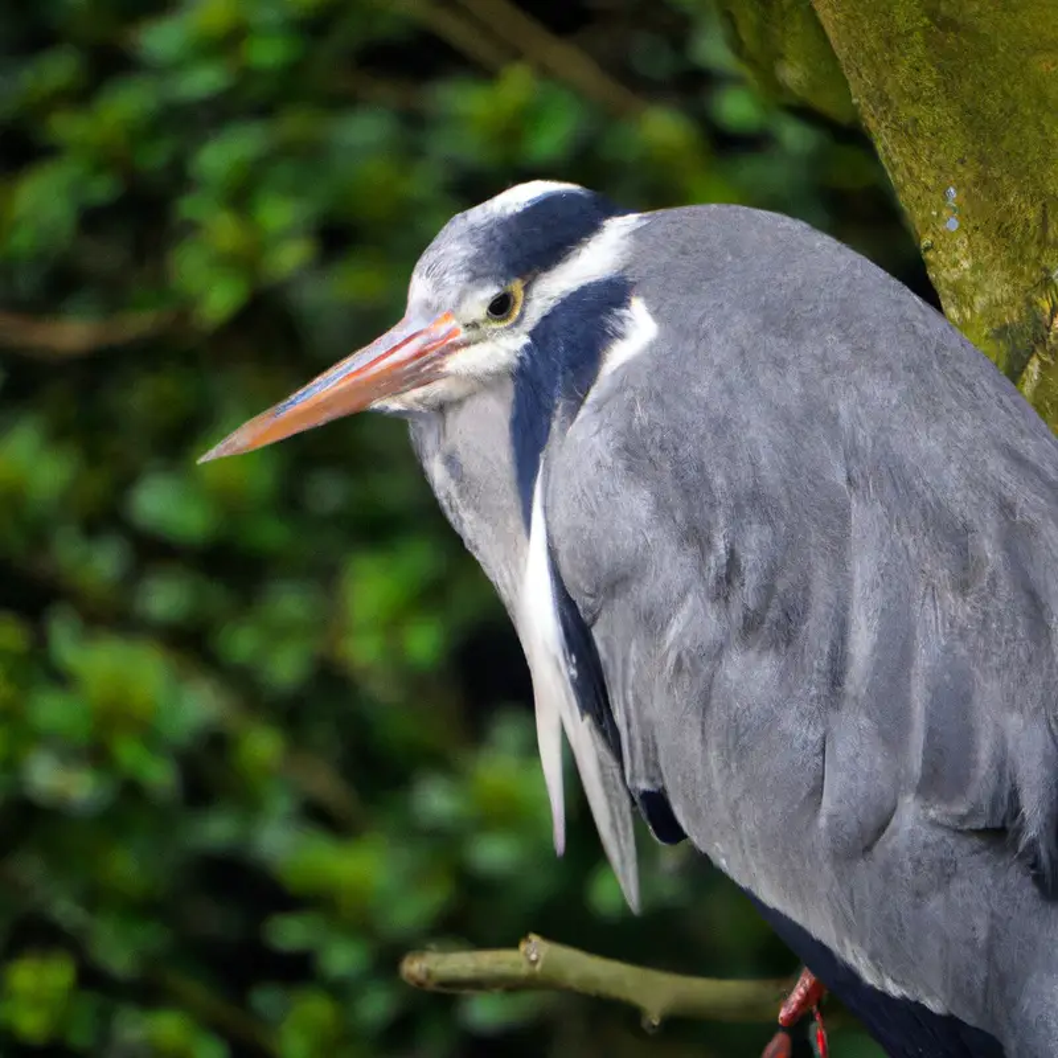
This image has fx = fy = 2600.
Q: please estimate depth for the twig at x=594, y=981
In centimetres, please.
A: About 103.2 cm
